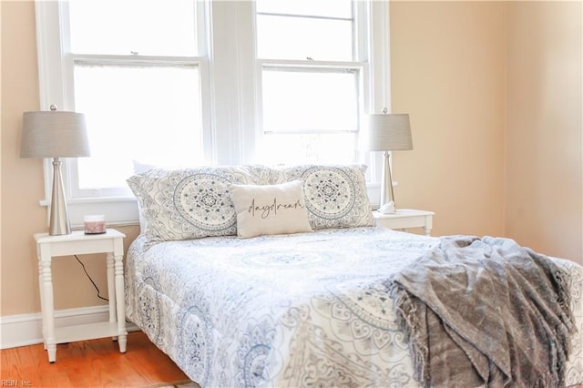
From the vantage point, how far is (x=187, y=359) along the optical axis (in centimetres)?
258

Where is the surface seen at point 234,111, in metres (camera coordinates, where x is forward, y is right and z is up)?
(4.01, -0.36, 0.52)

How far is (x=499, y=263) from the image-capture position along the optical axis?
2299 millimetres

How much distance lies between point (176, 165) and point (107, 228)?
560mm

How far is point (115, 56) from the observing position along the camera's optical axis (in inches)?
148

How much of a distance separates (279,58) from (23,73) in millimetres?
1589

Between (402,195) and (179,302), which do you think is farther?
(402,195)

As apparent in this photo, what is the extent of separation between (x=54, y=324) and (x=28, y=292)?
0.36 m

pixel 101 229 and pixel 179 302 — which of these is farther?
pixel 101 229

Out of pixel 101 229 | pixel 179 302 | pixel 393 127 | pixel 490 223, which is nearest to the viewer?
pixel 179 302

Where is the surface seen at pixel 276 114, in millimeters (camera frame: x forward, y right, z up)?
(4211, -100, 532)

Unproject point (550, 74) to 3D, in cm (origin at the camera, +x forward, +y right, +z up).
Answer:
(453, 186, 86)

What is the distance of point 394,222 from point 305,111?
3.17 ft

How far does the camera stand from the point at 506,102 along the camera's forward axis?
496 cm

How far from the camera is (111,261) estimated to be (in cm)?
354

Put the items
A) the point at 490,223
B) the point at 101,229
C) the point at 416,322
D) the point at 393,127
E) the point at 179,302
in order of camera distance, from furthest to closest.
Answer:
the point at 490,223 > the point at 393,127 > the point at 101,229 > the point at 179,302 > the point at 416,322

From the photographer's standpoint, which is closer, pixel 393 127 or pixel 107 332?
pixel 107 332

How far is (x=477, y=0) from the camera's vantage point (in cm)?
481

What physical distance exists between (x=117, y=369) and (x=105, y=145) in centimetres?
134

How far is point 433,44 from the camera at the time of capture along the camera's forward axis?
4.66 m

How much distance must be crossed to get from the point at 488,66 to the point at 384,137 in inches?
53.5

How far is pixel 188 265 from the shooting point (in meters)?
2.74

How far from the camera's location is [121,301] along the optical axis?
3.37m
